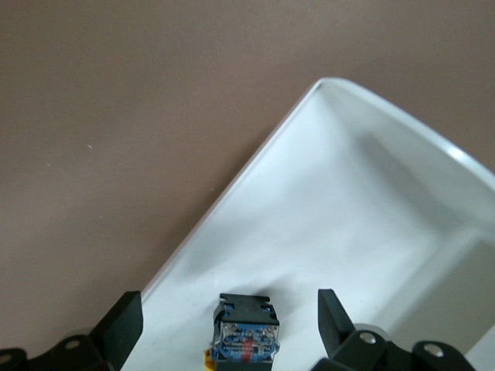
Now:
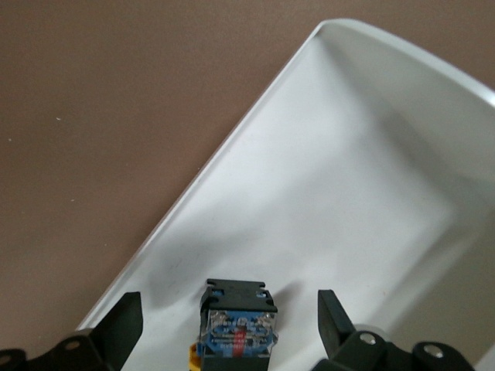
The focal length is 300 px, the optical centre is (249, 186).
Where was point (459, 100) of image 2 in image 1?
[433, 152]
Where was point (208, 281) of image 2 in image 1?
[221, 296]
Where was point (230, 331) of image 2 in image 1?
[239, 341]
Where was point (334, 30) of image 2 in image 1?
[331, 86]
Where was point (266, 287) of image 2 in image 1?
[270, 302]
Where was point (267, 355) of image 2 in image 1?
[271, 361]
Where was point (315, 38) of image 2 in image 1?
[316, 91]
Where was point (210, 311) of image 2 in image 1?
[222, 323]
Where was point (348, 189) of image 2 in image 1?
[343, 216]
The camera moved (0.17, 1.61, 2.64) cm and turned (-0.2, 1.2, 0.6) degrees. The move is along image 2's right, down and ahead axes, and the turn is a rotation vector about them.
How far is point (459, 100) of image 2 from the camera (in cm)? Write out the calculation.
In image 1: (433, 152)
Lens distortion: small
Without the rotation = (433, 152) rotated by (0.2, -1.2, -0.6) degrees = (424, 149)
Disparity in y = 149 − 100 = 49 px
Pixels from centre = 149 − 186 = -37 px
Depth = (focal length × move down − pixels from centre × move ahead) / disparity = (300 × 1.61 − (-37) × 2.64) / 49 = (483 − (-97.68)) / 49 = 580.68 / 49 = 11.9 cm
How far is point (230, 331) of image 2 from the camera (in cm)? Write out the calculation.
In image 1: (239, 341)
Lens distortion: small
Without the rotation = (239, 341) rotated by (0.2, -1.2, -0.6) degrees = (234, 340)
Disparity in y = 340 − 331 = 9 px, too small to triangulate
Estimated depth ≈ 13.9 cm
